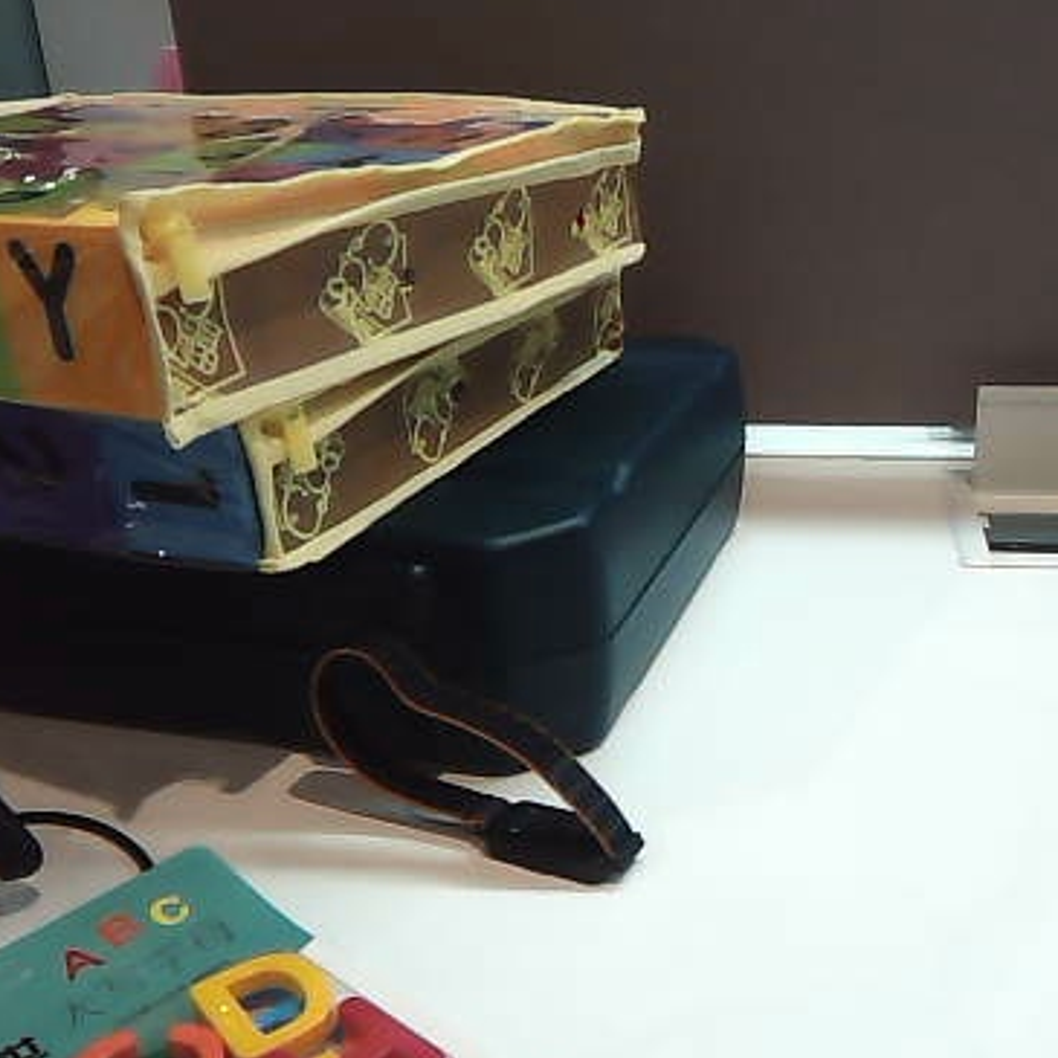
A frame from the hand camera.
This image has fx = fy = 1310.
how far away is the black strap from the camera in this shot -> It's about 409 mm away.
